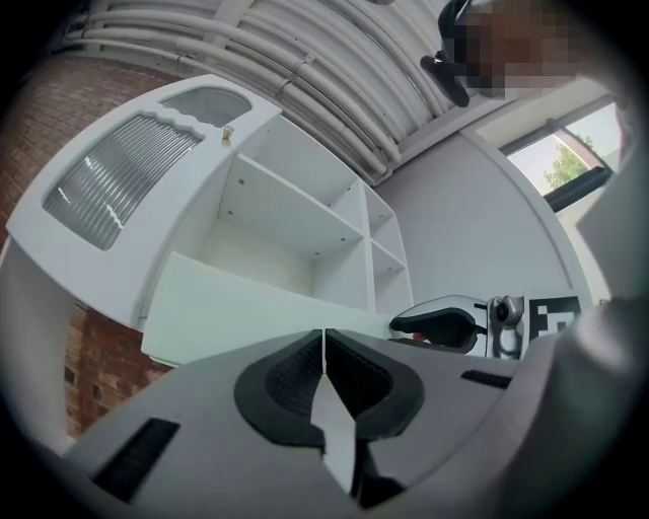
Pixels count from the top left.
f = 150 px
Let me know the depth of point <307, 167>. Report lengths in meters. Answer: 0.572 m.
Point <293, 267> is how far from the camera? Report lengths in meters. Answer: 0.538 m.
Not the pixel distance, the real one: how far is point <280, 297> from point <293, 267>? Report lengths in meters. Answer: 0.434 m.
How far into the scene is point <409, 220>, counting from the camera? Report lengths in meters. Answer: 1.048 m.
